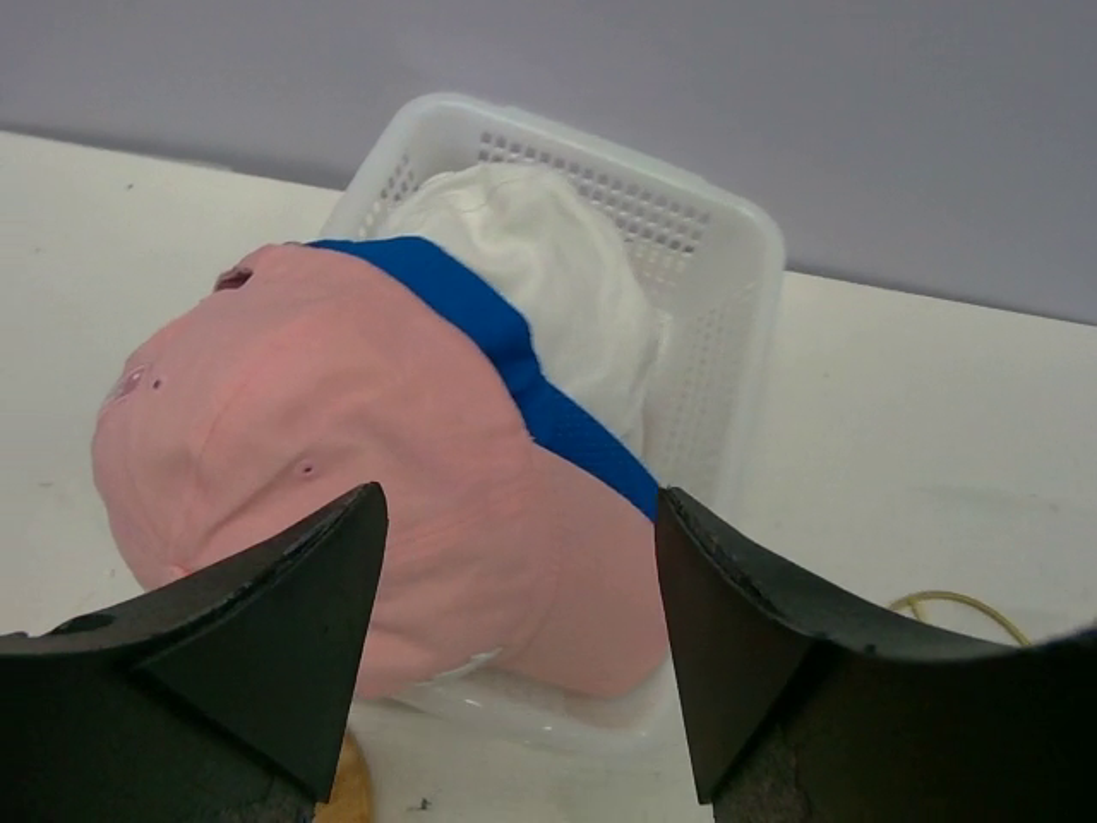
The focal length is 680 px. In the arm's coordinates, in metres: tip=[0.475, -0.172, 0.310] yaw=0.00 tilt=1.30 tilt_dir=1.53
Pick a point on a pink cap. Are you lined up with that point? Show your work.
Pink cap: pixel (311, 381)
Spot straight below the gripper: (488, 583)
Gap right in the picture ≈ -0.065 m
Gap up in the picture ≈ 0.058 m
Picture right, in the arm's axes = (cos(yaw), sin(yaw)) = (cos(0.00), sin(0.00)) = (1.000, 0.000)
Picture up, in the arm's axes = (-sin(yaw), cos(yaw)) = (0.000, 1.000)
Move = gap right * picture right + gap up * picture up = -0.065 * (1.000, 0.000) + 0.058 * (0.000, 1.000) = (-0.065, 0.058) m
Target = tip + move = (0.475, -0.172) + (-0.065, 0.058) = (0.410, -0.114) m
Distance to move = sqrt((-0.065)^2 + 0.058^2) = 0.087 m
Lined up (within 0.02 m)? 0.087 >= 0.02, so no
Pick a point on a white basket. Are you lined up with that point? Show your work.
White basket: pixel (707, 249)
Spot straight below the gripper: (488, 583)
Gap right in the picture ≈ 0.146 m
Gap up in the picture ≈ 0.248 m
Picture right, in the arm's axes = (cos(yaw), sin(yaw)) = (cos(0.00), sin(0.00)) = (1.000, 0.000)
Picture up, in the arm's axes = (-sin(yaw), cos(yaw)) = (0.000, 1.000)
Move = gap right * picture right + gap up * picture up = 0.146 * (1.000, 0.000) + 0.248 * (0.000, 1.000) = (0.146, 0.248) m
Target = tip + move = (0.475, -0.172) + (0.146, 0.248) = (0.621, 0.076) m
Distance to move = sqrt(0.146^2 + 0.248^2) = 0.288 m
Lined up (within 0.02 m)? 0.288 >= 0.02, so no
